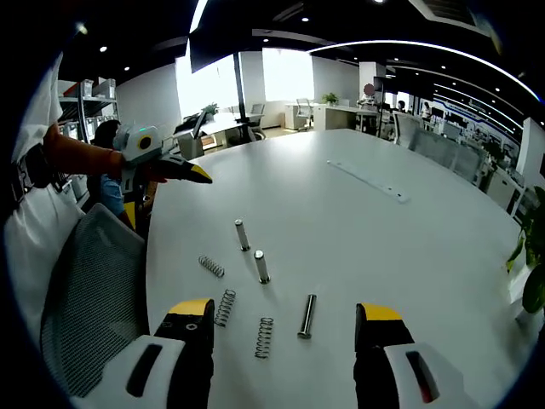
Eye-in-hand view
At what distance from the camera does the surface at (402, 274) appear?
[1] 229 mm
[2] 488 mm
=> [1]
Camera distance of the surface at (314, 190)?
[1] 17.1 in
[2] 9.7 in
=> [1]
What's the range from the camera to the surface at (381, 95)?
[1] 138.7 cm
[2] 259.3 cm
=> [2]
